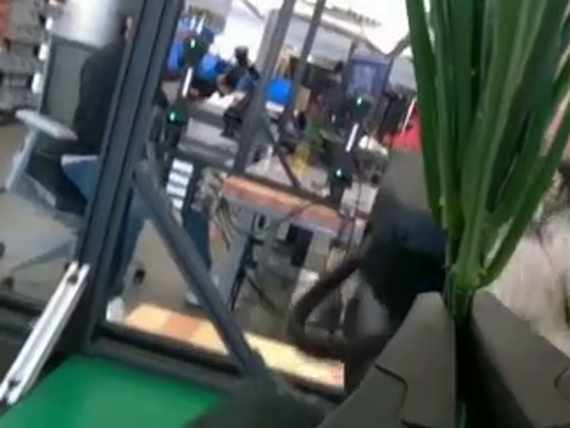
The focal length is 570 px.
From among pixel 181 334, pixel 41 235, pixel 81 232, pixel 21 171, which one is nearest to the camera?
pixel 81 232

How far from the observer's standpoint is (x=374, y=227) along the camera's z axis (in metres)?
0.253

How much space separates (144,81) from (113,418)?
354 millimetres

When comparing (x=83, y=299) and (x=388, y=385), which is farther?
(x=83, y=299)

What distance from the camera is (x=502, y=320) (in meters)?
0.085

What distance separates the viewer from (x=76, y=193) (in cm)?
275.0

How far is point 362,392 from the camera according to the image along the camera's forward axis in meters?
0.066

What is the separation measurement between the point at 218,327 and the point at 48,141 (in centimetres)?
233.0

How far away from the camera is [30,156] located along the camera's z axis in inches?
110.70

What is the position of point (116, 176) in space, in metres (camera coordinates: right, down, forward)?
(-0.181, -0.041, 0.673)

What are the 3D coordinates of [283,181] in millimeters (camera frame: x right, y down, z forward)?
(2, -125, 2237)

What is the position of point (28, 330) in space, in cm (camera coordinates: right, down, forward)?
(-28.6, 13.3, 70.5)

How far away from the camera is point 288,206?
2055mm

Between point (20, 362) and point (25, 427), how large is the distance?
77 millimetres

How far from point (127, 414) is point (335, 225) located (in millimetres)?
1475

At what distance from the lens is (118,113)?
0.662 meters

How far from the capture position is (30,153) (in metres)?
2.811

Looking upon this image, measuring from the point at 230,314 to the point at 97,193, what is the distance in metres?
0.201

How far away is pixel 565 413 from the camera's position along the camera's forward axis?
0.186 feet

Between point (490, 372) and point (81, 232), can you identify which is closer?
point (490, 372)

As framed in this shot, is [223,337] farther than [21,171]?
No

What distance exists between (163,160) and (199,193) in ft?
0.575

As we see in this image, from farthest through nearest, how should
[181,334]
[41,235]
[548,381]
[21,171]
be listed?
[41,235], [21,171], [181,334], [548,381]
